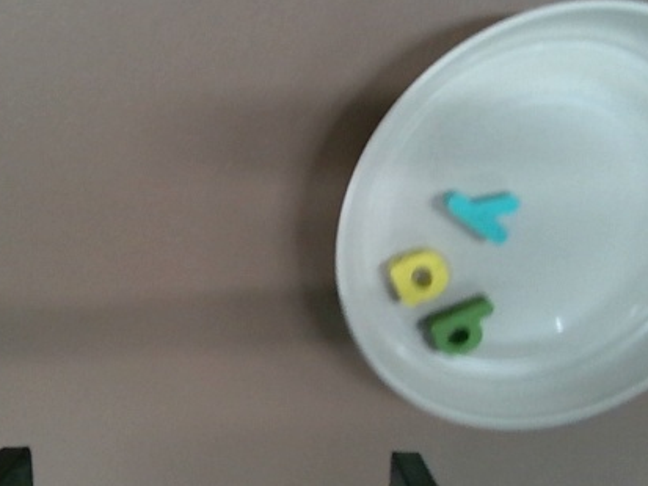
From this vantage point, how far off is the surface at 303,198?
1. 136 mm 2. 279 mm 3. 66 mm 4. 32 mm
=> 2
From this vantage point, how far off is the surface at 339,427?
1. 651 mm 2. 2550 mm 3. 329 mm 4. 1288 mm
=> 3
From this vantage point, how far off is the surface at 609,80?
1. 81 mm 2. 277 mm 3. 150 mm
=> 2
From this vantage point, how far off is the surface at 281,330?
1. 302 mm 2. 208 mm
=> 1
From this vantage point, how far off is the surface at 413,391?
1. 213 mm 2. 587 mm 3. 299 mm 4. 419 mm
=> 3
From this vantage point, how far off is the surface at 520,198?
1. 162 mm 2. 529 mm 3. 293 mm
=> 3
